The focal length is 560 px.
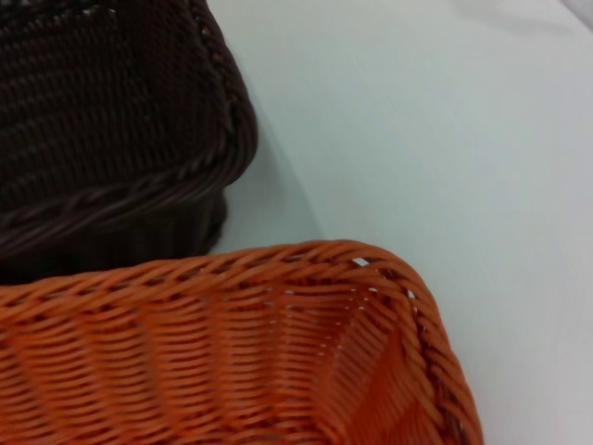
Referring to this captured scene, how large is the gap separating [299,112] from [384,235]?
0.405ft

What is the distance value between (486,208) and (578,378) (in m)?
0.121

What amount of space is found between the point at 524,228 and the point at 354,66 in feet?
0.610

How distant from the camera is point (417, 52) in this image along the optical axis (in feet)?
1.526

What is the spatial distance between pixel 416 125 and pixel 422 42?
0.090 meters

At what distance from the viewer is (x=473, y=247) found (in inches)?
14.58

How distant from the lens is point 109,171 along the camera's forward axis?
396mm

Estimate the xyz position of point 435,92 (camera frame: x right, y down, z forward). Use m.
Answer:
(0.105, -0.104, 0.444)

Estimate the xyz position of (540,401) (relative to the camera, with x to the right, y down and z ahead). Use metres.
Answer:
(0.134, 0.100, 0.319)

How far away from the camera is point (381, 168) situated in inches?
15.91

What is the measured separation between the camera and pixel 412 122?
0.428m

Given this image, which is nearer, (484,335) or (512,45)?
(484,335)

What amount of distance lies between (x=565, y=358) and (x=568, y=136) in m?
0.174

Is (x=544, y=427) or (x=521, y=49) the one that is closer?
(x=544, y=427)

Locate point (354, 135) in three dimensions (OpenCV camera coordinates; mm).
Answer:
(39, -66, 420)

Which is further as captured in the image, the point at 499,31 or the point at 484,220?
the point at 499,31

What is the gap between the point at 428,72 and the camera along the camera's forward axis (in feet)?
1.490

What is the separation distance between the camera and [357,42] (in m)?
0.469

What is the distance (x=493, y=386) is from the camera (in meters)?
0.325

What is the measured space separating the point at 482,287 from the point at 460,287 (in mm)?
13

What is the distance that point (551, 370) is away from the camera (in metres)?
0.329
